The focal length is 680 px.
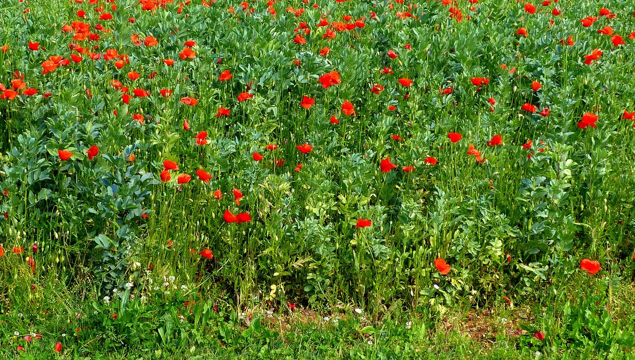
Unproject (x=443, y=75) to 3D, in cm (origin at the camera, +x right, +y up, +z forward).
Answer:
(86, 72, 473)

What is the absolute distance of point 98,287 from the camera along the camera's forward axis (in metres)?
2.97

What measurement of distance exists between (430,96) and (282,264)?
1719 mm

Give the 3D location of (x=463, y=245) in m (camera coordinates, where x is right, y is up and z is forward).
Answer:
(0.65, -0.29, 3.13)

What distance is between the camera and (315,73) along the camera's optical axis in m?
4.47

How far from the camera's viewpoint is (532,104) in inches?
176

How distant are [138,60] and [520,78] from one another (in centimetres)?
256

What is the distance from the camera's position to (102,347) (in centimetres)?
262

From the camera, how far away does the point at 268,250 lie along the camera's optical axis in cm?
302

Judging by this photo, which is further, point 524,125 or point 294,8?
point 294,8

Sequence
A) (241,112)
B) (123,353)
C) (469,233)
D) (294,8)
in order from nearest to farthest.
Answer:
(123,353)
(469,233)
(241,112)
(294,8)

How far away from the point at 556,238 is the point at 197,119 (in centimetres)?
185

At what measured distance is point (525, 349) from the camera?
2847 mm

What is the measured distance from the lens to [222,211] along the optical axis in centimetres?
327

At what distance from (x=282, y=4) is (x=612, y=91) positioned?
8.98 ft

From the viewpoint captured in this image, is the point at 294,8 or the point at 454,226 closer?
the point at 454,226

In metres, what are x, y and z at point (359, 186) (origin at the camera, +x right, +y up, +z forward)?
(0.19, -0.03, 3.17)

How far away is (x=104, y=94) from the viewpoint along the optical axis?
3.65 m

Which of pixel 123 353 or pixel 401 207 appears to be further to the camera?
pixel 401 207

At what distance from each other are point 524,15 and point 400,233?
12.8 ft

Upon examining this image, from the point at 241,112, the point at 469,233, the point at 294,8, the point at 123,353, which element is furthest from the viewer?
the point at 294,8

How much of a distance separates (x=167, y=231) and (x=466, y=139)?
1.61m

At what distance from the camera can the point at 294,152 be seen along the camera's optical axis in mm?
3856
